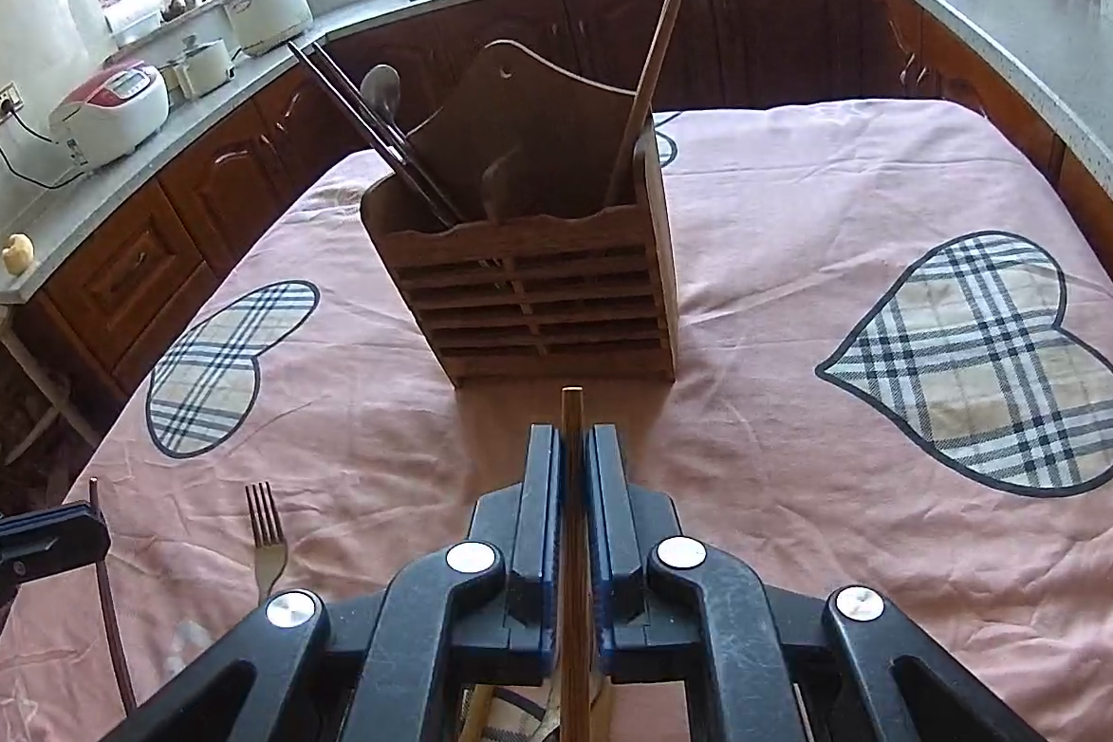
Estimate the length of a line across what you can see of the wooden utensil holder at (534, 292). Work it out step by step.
True span ≈ 17.6 cm
Opposite edges: (513, 47), (521, 376)
Span in the image = √((521 - 513)² + (376 - 47)²) = 329 px
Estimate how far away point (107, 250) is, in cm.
82.8
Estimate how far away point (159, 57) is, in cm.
133.9
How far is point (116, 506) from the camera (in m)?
0.312
